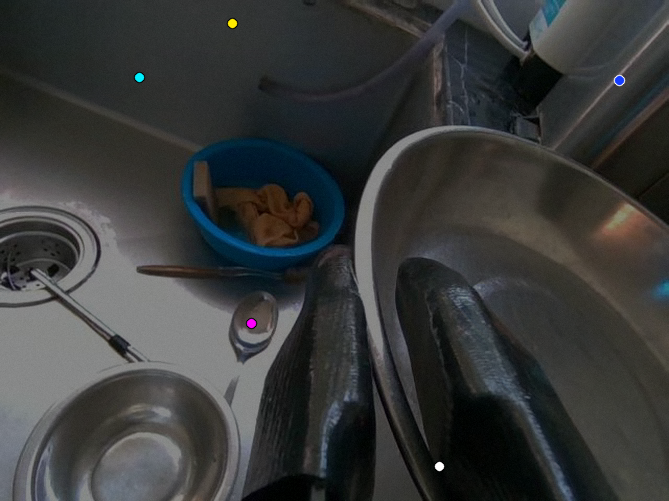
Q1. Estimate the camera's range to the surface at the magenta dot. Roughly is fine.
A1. 382 mm.

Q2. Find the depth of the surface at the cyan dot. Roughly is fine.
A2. 447 mm.

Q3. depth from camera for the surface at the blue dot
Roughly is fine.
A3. 203 mm.

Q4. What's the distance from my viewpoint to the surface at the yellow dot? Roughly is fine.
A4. 386 mm.

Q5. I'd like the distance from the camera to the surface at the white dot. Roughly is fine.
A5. 65 mm.

